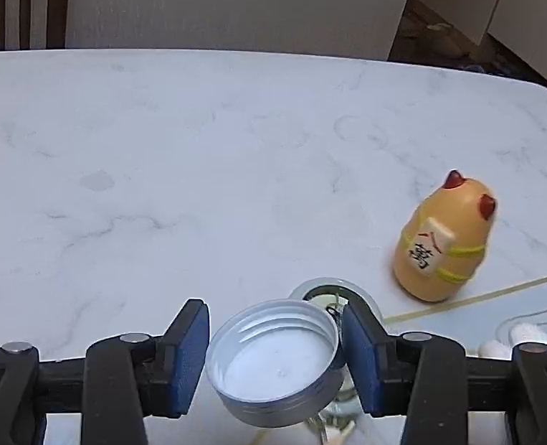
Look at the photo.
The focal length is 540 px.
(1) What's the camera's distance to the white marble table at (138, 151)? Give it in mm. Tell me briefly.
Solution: 349 millimeters, roughly.
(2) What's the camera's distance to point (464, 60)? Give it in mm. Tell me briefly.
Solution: 2398 millimeters, roughly.
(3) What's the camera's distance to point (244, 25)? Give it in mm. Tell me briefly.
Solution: 1178 millimeters, roughly.
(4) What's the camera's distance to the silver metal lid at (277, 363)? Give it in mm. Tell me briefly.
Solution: 148 millimeters, roughly.
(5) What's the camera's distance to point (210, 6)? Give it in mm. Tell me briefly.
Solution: 1115 millimeters, roughly.
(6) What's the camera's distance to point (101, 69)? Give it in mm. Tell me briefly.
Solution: 413 millimeters, roughly.
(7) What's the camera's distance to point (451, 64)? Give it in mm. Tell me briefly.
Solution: 2344 millimeters from the camera.
